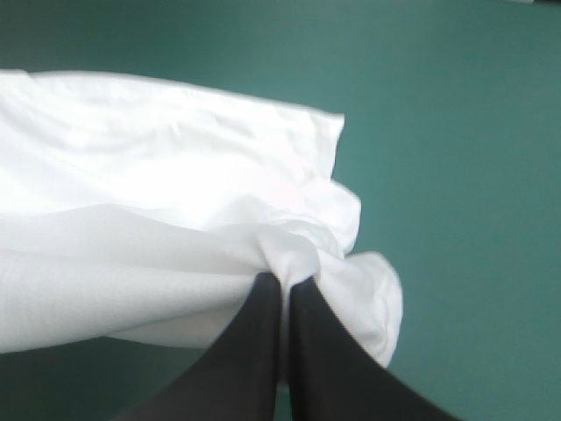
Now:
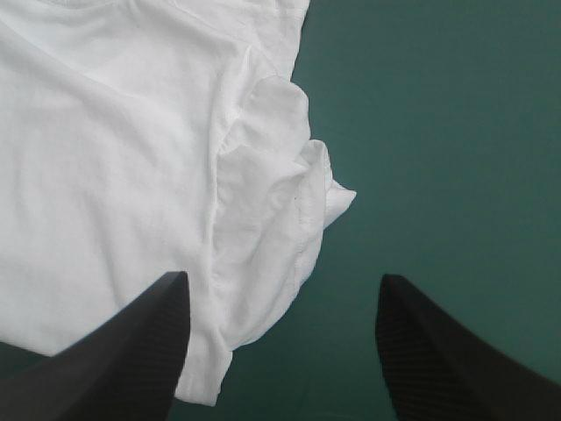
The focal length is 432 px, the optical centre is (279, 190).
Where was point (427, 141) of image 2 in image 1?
out of view
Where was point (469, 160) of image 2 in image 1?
out of view
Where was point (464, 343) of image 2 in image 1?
on the gripper
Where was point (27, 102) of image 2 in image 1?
out of view
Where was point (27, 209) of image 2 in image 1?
out of view
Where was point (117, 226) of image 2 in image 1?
out of view
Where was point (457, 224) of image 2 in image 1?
out of view
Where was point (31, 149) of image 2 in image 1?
out of view
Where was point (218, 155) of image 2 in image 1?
out of view
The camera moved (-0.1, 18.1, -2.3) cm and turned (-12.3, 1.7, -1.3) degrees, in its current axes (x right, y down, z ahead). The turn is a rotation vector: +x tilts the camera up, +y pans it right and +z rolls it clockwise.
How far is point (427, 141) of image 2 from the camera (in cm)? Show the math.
In image 1: out of view, so can't triangulate
Depth by eye ≈ 33.5 cm
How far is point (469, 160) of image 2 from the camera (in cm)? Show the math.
In image 1: out of view, so can't triangulate
Depth by eye ≈ 33.5 cm
